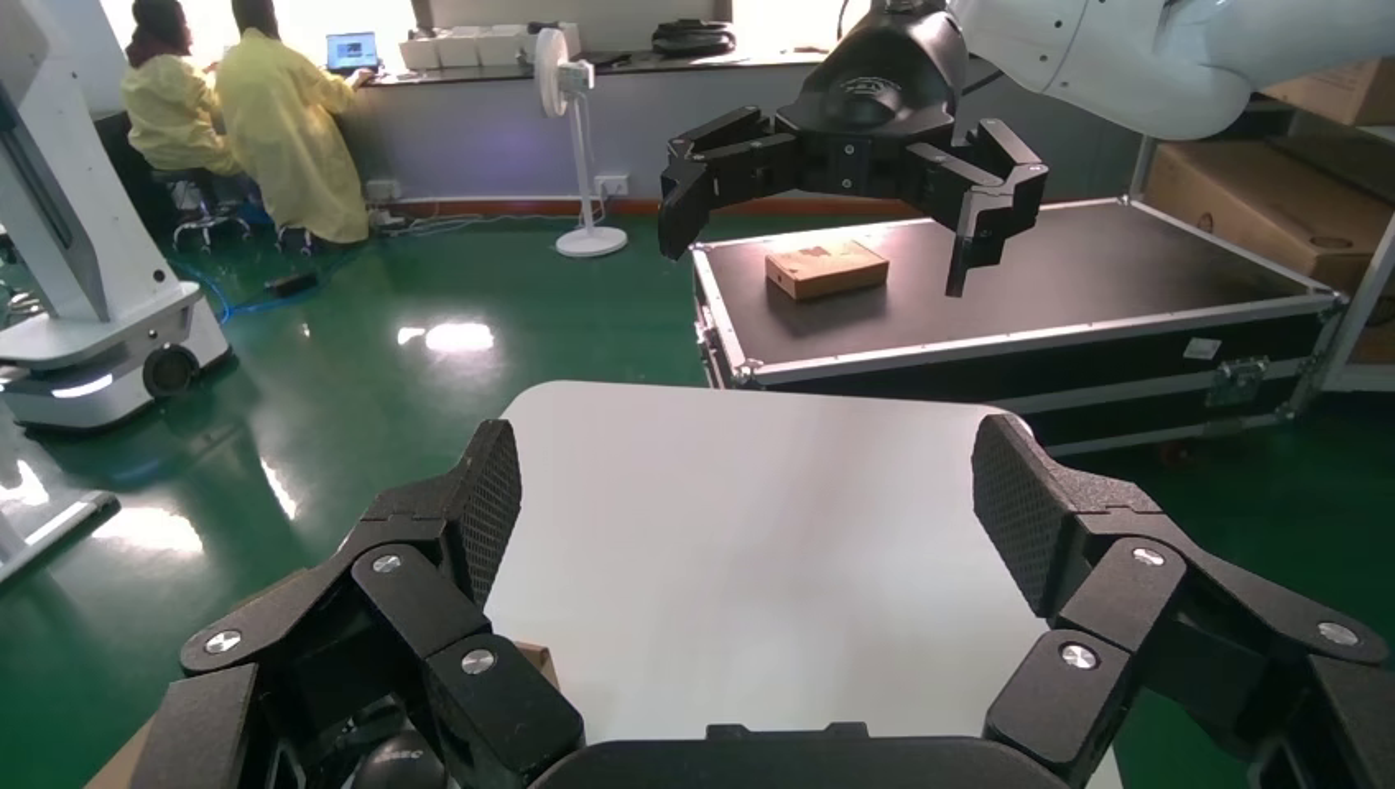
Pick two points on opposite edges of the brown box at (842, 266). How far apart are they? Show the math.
Actual size ≈ 25.9 cm
Endpoints: (770, 280), (884, 259)
Size in the image = sqrt((884 - 770)^2 + (280 - 259)^2) = 116 px
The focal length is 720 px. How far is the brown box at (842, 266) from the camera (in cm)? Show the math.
Depth = focal length * actual size / size in the image = 720 * 25.9 / 116 = 160.8 cm
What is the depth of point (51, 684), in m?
1.461
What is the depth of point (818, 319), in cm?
145.7
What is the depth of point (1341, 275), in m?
1.642
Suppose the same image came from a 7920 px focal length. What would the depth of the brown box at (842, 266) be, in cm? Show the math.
Depth = focal length * actual size / size in the image = 7920 * 25.9 / 116 = 1768.3 cm
